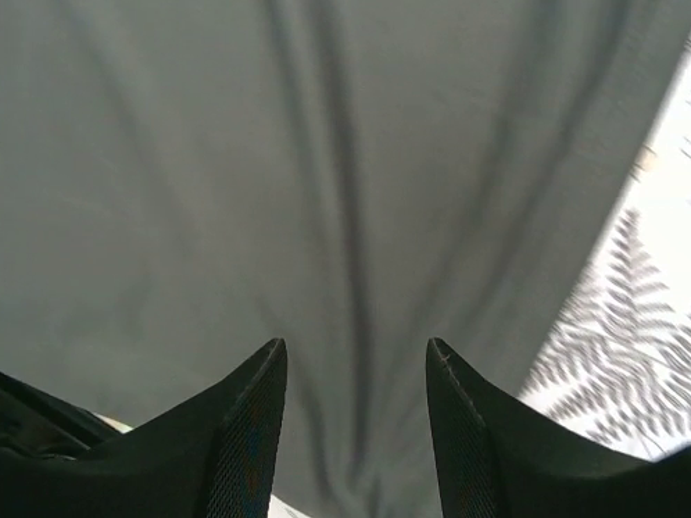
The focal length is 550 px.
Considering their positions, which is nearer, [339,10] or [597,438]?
[339,10]

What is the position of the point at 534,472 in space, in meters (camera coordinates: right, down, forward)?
(0.022, 0.024, 0.060)

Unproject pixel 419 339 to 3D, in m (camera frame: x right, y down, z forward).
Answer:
(0.032, 0.035, 0.235)

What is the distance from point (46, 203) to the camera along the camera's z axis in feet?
0.83

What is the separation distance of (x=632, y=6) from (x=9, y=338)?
0.32m

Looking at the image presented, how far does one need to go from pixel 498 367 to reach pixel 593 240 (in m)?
0.07

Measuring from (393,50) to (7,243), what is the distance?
0.666 feet

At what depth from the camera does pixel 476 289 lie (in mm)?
223

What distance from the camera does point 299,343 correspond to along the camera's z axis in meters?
0.25

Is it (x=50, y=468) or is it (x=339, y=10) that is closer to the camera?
(x=50, y=468)

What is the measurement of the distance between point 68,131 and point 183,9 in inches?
2.98

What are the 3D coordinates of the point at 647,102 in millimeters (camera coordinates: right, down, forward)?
(107, -55, 191)

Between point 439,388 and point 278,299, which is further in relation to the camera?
point 278,299

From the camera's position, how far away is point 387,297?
232 millimetres

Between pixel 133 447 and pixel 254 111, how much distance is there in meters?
0.17

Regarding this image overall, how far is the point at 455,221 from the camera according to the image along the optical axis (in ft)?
0.71

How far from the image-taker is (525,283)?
218mm

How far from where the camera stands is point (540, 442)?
0.255ft

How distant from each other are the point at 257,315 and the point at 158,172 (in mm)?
75

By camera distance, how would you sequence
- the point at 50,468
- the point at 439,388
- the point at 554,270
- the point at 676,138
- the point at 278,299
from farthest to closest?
the point at 278,299 → the point at 554,270 → the point at 676,138 → the point at 439,388 → the point at 50,468

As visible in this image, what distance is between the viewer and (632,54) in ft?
0.62

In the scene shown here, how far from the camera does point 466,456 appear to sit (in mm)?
89

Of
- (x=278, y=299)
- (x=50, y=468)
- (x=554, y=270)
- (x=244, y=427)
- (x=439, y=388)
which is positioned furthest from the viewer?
(x=278, y=299)
